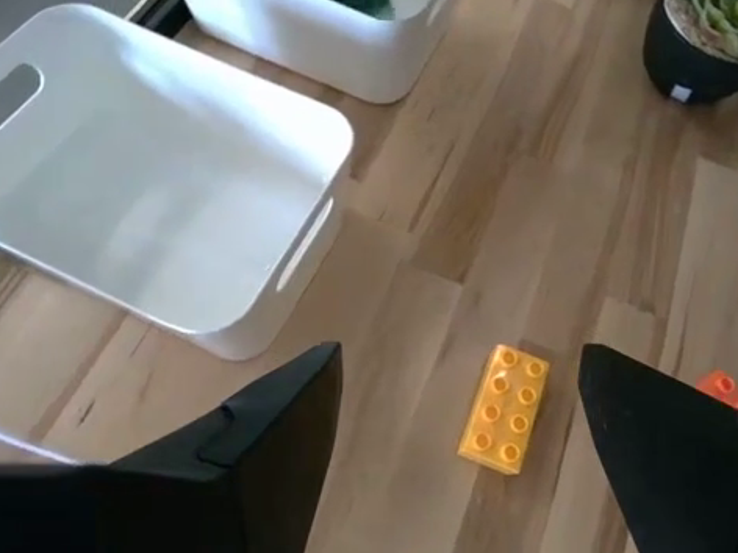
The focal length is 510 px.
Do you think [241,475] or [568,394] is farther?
[568,394]

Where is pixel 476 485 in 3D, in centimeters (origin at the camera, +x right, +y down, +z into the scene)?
(5.8, 11.2, 26.6)

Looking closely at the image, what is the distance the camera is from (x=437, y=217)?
0.335m

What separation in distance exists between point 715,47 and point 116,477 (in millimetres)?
416

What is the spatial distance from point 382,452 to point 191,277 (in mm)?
154

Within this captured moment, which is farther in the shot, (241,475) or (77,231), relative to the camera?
(77,231)

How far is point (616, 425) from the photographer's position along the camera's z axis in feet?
0.286

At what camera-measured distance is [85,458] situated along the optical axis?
0.912 ft

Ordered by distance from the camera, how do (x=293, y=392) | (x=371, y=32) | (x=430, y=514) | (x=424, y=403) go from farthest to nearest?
(x=371, y=32)
(x=424, y=403)
(x=430, y=514)
(x=293, y=392)

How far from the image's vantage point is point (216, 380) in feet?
0.963

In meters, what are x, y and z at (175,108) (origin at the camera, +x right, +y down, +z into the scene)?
(-0.124, -0.109, 0.344)

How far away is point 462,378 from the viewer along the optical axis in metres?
0.290

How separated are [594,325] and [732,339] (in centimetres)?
9.1

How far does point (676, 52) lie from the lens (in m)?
0.344

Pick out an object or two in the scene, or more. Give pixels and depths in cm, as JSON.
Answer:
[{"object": "yellow block", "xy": [507, 405], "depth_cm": 26.6}]

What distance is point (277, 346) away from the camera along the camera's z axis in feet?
0.988

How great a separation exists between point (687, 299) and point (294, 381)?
315mm

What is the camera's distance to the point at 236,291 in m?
0.312
